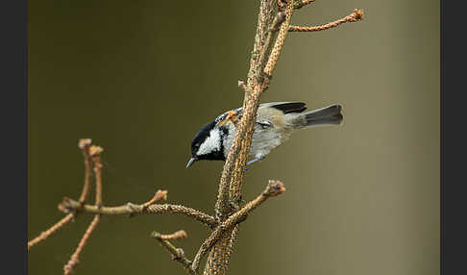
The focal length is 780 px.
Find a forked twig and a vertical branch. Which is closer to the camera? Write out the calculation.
Forked twig: at (237, 219), depth: about 55.9 cm
Vertical branch: at (87, 167), depth: about 48.5 cm
Comparison: 48.5 < 55.9
Closer to the camera: vertical branch
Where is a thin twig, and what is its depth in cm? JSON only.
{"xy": [137, 211], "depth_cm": 52.1}
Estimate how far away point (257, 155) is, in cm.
78.5
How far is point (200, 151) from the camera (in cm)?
80.1
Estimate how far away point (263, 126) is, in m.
0.82
